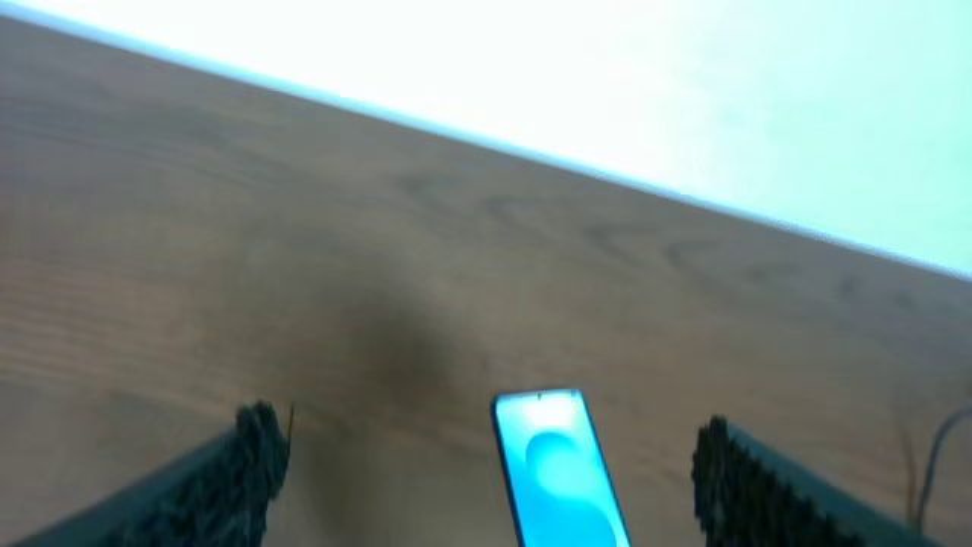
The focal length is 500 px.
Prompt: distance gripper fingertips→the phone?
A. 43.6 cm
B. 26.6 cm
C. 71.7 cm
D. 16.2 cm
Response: B. 26.6 cm

